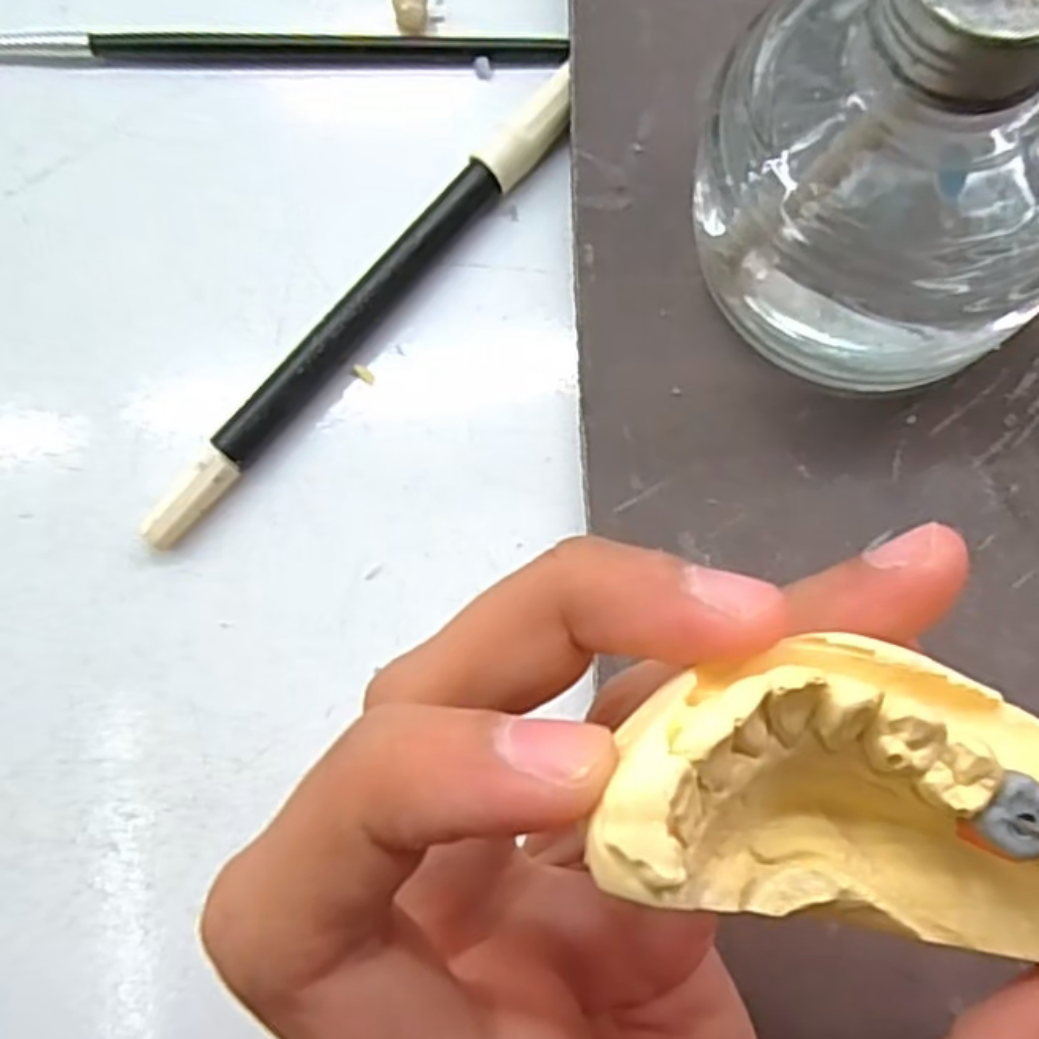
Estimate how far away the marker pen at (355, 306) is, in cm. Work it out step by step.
Opposite edges: (569, 95), (143, 542)
Physical span across the view ≈ 13.4 cm
Apparent span = √((569 − 143)² + (542 − 95)²) = 617 px
Focal length ≈ 910 px
Depth = focal length × physical span ÷ apparent span = 910 × 13.4 ÷ 617 = 19.8 cm
